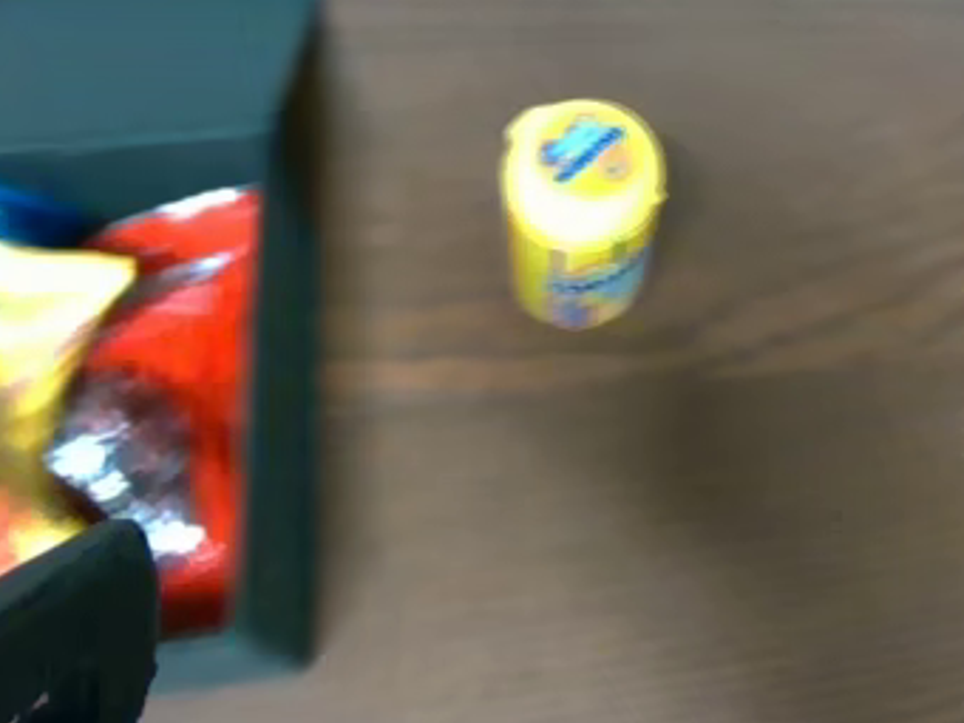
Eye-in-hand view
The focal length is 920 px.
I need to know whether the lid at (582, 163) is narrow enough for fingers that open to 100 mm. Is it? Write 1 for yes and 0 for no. 1
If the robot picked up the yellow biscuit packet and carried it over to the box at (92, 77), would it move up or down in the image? Up.
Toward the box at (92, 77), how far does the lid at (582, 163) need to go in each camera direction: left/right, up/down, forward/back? 207 mm to the left, 42 mm up and 64 mm forward.
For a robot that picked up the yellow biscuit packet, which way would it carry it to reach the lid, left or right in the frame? Right.
